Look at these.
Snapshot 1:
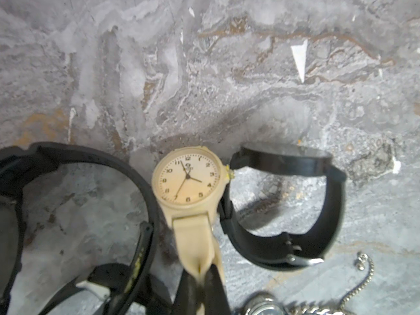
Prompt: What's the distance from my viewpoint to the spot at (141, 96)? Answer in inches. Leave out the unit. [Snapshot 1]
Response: 4.1

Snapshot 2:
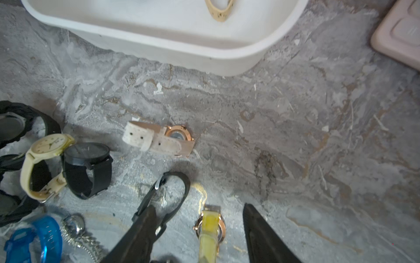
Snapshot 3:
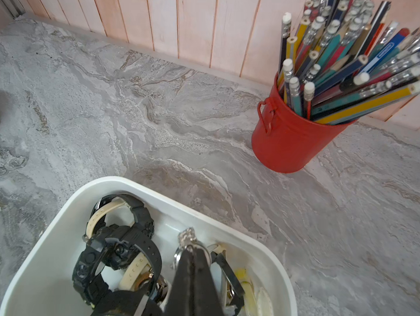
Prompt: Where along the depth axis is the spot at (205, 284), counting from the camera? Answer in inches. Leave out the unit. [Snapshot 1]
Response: 3.2

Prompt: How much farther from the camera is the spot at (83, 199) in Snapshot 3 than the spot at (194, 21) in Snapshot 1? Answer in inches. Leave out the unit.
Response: 4.4

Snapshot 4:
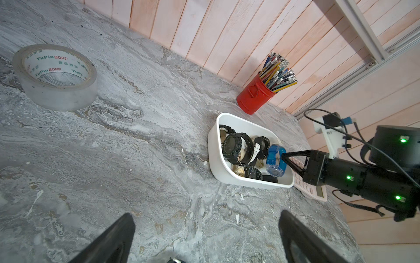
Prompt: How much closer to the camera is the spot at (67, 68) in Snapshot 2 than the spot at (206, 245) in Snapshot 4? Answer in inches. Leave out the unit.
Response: 2.1

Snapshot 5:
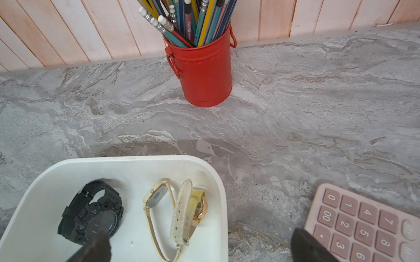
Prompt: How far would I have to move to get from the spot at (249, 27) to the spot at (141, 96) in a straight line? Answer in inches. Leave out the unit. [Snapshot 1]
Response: 2.5

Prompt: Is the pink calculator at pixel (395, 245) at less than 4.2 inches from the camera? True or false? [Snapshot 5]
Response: false

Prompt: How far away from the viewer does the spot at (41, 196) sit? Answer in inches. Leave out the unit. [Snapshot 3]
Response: 10.8

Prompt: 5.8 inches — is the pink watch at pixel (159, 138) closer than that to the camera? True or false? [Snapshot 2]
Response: true

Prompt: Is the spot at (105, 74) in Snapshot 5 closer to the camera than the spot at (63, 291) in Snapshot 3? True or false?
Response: false

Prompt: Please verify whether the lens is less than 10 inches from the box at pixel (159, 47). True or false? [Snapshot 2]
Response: true

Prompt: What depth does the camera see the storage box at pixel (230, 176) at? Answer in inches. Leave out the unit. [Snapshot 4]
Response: 11.6

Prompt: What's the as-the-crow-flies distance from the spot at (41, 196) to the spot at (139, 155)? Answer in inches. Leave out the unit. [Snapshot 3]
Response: 5.9

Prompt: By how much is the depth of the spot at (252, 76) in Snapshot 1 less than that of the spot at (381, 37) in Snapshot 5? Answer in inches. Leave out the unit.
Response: 10.7

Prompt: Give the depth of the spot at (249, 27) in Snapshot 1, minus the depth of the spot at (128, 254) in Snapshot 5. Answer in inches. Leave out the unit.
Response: -5.6

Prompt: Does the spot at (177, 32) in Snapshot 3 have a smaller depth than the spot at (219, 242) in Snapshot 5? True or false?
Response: false

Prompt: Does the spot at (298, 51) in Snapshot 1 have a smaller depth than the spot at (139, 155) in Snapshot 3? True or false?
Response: true

